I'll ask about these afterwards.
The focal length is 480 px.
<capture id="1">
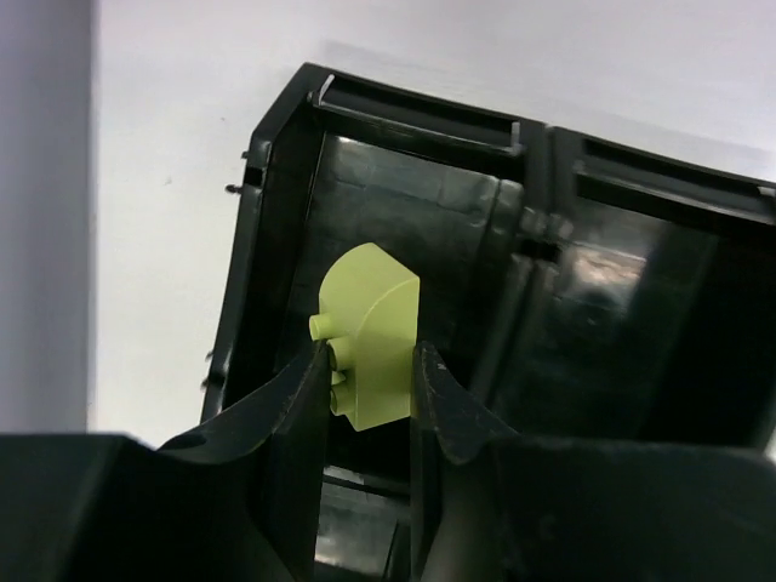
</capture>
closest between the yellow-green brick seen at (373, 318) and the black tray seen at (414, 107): the yellow-green brick
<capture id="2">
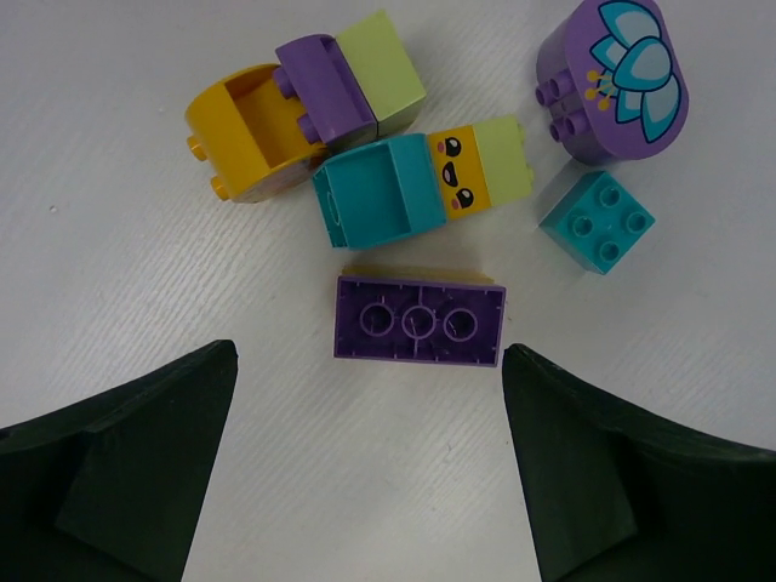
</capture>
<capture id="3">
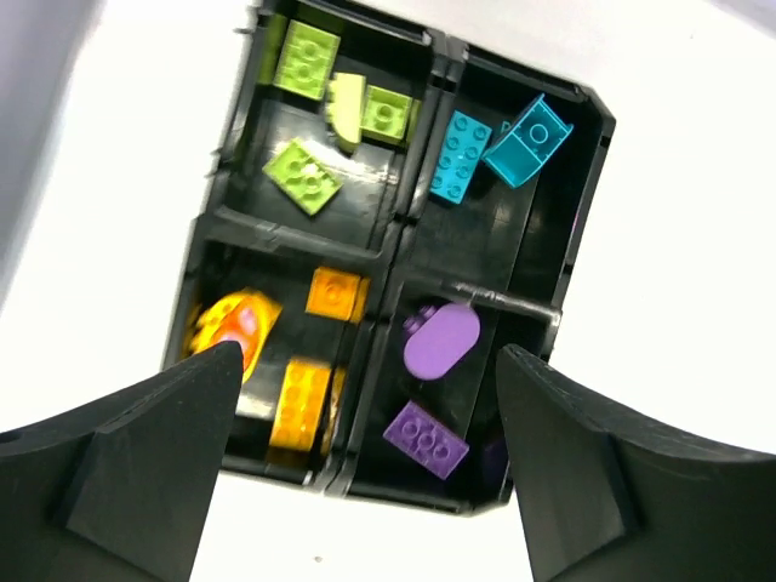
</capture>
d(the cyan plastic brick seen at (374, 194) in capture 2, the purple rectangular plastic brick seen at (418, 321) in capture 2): 2 in
